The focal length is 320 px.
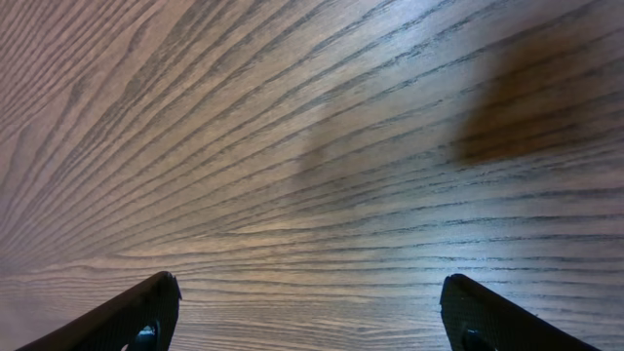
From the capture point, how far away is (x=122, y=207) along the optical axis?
231mm

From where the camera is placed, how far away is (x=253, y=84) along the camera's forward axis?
14.5 cm

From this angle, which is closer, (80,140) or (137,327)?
(137,327)

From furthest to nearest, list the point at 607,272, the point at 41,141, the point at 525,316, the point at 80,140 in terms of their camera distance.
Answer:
the point at 41,141
the point at 80,140
the point at 607,272
the point at 525,316

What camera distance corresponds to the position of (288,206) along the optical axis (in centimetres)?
16.5

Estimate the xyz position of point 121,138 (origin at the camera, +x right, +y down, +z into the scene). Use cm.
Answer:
(-12.0, -2.2, 20.1)

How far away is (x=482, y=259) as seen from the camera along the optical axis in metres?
0.132

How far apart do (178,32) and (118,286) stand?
0.243 metres

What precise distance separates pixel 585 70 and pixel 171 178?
0.200 meters

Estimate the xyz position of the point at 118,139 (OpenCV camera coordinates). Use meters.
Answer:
(-0.123, -0.022, 0.202)

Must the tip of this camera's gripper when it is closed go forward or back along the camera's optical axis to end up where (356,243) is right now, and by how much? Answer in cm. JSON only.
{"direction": "forward", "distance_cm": 6.1}

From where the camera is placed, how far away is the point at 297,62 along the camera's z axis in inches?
5.20

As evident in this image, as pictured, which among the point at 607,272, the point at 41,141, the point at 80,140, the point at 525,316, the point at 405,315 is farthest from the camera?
the point at 41,141

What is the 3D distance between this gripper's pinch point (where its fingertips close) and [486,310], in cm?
4.7

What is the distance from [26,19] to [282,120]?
0.183 metres

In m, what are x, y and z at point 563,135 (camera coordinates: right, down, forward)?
(0.084, -0.013, 0.104)

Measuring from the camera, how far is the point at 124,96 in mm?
184

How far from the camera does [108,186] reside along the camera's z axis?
228 mm

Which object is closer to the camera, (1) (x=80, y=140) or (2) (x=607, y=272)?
(2) (x=607, y=272)

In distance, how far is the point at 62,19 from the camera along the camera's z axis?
0.181 metres

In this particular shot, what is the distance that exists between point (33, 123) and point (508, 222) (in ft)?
1.031

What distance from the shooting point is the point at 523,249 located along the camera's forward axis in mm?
123

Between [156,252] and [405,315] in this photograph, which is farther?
[156,252]

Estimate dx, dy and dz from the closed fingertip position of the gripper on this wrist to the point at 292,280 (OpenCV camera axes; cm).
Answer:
(-1.0, 2.7, 9.1)

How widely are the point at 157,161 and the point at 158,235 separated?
6.2cm

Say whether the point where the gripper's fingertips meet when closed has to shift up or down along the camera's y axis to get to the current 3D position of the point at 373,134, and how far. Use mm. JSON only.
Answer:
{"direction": "up", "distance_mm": 51}

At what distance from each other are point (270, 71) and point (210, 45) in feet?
0.110
